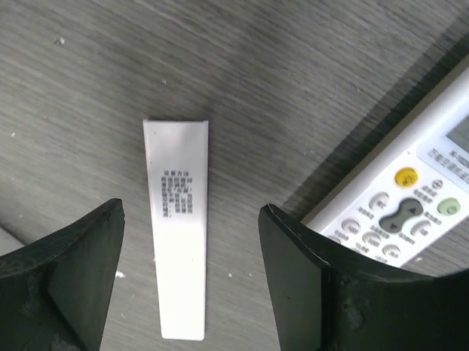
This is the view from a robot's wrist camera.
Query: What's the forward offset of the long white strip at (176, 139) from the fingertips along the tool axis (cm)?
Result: 2.3 centimeters
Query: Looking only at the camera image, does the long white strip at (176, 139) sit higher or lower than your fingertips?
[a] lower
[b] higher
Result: b
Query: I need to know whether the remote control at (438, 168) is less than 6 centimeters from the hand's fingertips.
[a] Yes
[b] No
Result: b
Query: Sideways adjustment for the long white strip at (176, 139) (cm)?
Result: 0.7 centimeters to the left
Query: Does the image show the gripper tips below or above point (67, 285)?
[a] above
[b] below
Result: a
